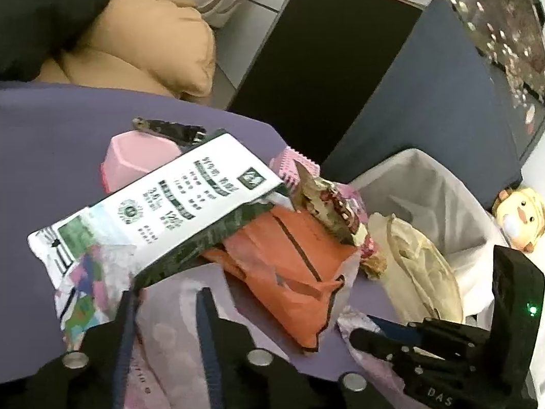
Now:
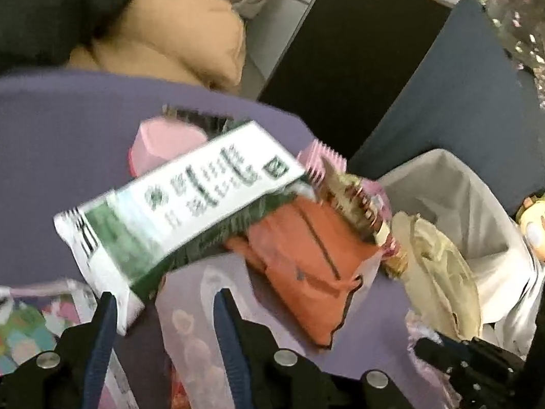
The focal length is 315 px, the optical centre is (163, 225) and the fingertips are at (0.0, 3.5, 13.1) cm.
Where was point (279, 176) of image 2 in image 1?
[255, 186]
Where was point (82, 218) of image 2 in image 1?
[56, 236]
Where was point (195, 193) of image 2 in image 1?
[170, 207]
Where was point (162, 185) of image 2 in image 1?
[136, 200]
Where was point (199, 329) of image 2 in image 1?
[181, 341]
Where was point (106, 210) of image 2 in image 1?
[80, 227]
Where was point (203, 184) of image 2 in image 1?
[177, 197]
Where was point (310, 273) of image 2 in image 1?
[291, 278]
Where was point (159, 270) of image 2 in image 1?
[135, 286]
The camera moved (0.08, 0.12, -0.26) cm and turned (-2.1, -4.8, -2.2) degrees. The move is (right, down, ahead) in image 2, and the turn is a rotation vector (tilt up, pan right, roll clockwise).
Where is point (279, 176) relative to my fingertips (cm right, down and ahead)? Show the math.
Match in image 1: (255, 186)
Lens distortion: small
With the camera's turn undone = (255, 186) rotated by (2.1, 4.8, 2.2) degrees = (287, 177)
Parallax in x = 287 − 279 = 8 px, too small to triangulate
Estimated depth ≈ 18.5 cm
Right of the camera ≈ 7.3 cm
Down from the camera ≈ -3.0 cm
From the fingertips = (right, down, depth) − fingertips = (7.3, -3.0, 18.5) − (0.0, 3.5, 13.1) = (7.3, -6.5, 5.4) cm
Between the fingers? no
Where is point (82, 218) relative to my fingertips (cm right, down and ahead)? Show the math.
Match in image 1: (56, 236)
Lens distortion: small
With the camera's turn undone = (56, 236) rotated by (2.1, 4.8, 2.2) degrees = (85, 221)
Parallax in x = 85 − 82 = 3 px, too small to triangulate
Estimated depth ≈ 18.2 cm
Right of the camera = (x − centre x) × depth ÷ focal length = (82 − 163) × 18.2 ÷ 315 = -4.7 cm
Down from the camera = (y − centre y) × depth ÷ focal length = (218 − 225) × 18.2 ÷ 315 = -0.4 cm
From the fingertips = (right, down, depth) − fingertips = (-4.7, -0.4, 18.2) − (0.0, 3.5, 13.1) = (-4.7, -3.9, 5.1) cm
Between the fingers? no
